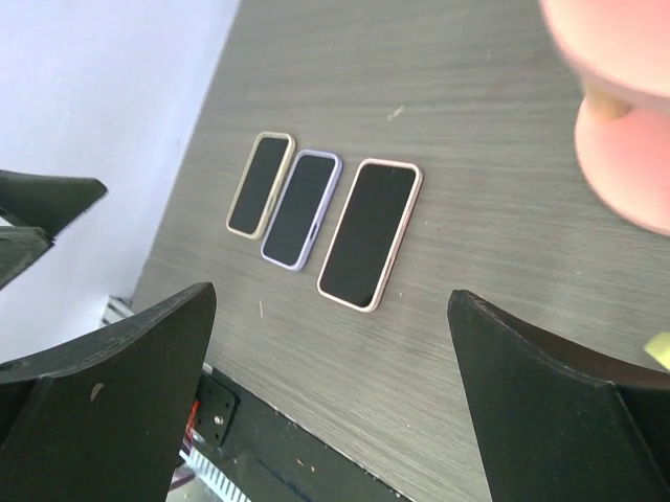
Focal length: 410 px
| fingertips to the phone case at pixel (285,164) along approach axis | 362 mm. |
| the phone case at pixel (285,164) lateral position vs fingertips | Left by 68 mm. |
